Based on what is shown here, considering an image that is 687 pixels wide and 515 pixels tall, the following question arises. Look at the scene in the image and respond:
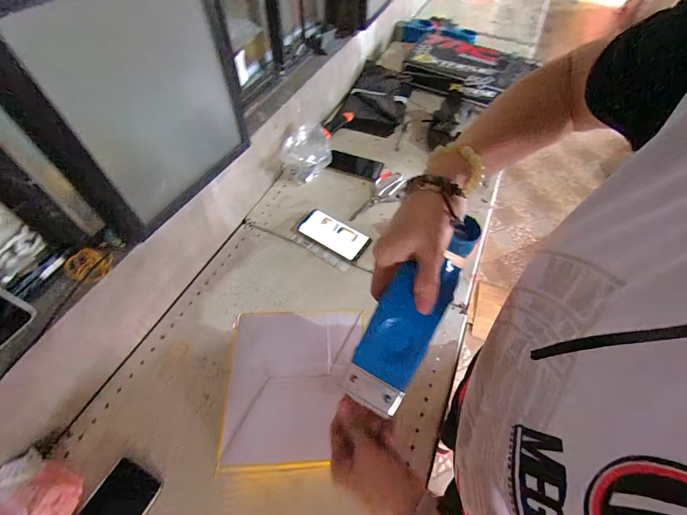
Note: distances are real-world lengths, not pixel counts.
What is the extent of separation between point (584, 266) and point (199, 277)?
64.5 centimetres

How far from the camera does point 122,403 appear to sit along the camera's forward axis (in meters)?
0.519

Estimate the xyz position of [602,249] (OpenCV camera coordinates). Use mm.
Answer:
(162, -5, 201)

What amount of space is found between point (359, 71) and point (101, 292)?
104.4 cm

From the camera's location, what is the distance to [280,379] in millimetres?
457

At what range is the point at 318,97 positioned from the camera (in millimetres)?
912

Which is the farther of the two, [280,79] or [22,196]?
[280,79]

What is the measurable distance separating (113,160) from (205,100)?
0.171 m

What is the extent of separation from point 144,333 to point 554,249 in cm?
64.1

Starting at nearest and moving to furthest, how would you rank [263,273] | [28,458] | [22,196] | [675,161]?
1. [675,161]
2. [22,196]
3. [28,458]
4. [263,273]

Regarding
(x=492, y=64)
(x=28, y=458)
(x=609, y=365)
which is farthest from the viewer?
(x=492, y=64)

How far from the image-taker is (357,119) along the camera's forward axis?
98.6 cm

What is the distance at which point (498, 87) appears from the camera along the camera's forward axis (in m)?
1.021

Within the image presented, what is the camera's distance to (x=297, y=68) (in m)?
0.831

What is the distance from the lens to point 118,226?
453 mm

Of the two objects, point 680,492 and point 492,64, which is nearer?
point 680,492

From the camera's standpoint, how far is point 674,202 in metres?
0.170

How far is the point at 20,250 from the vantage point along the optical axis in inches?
16.89

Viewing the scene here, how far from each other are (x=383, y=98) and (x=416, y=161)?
0.308 m

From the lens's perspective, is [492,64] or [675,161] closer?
[675,161]

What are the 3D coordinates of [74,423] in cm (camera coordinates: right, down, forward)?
(-42.4, 26.2, 50.5)

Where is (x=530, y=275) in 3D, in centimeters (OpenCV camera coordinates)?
(15.3, 1.5, 26.1)

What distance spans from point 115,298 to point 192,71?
14.49 inches
